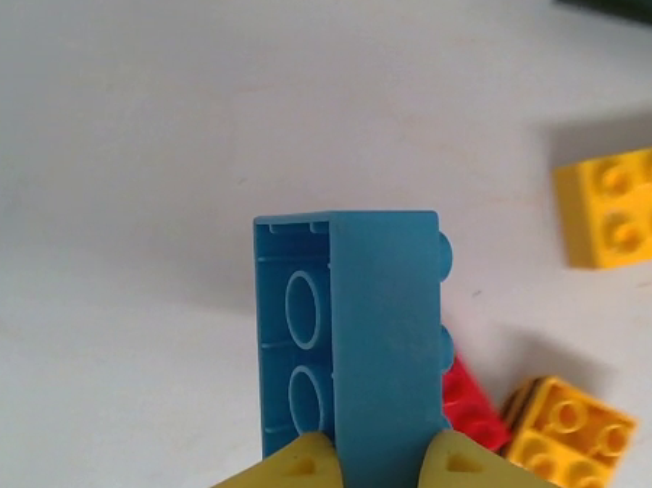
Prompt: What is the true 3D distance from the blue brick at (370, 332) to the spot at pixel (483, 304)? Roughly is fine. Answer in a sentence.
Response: They're about 10 cm apart.

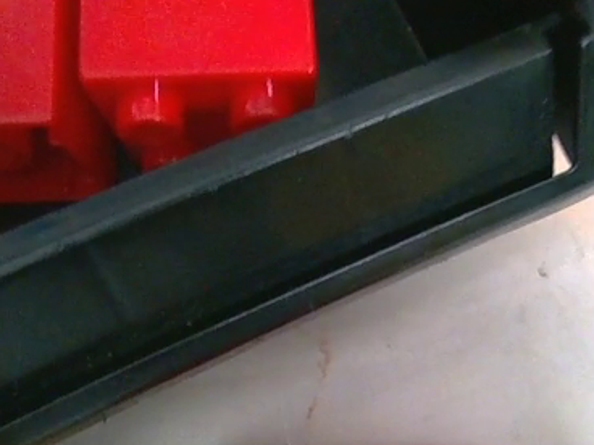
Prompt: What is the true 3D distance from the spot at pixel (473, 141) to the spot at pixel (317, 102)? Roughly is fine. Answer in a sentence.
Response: They're about 5 cm apart.

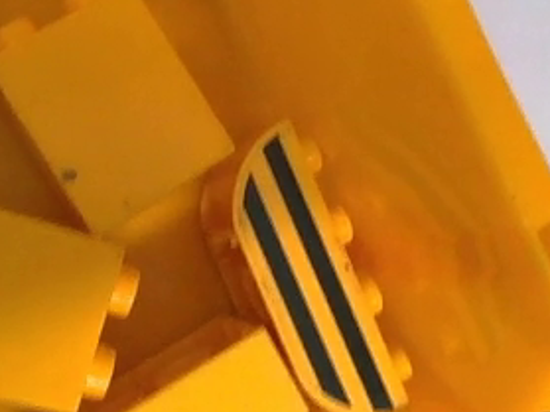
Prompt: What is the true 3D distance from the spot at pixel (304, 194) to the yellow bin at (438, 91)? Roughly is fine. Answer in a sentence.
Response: They're about 4 cm apart.

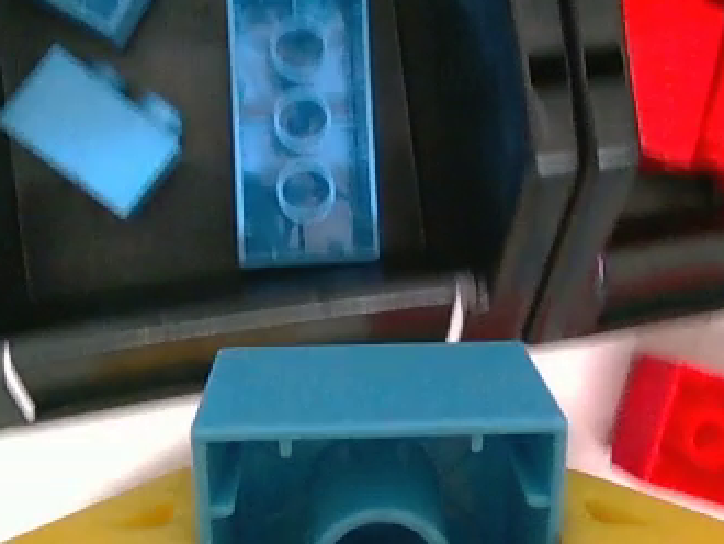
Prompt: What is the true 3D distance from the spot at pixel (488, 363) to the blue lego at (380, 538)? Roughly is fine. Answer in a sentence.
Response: They're about 2 cm apart.

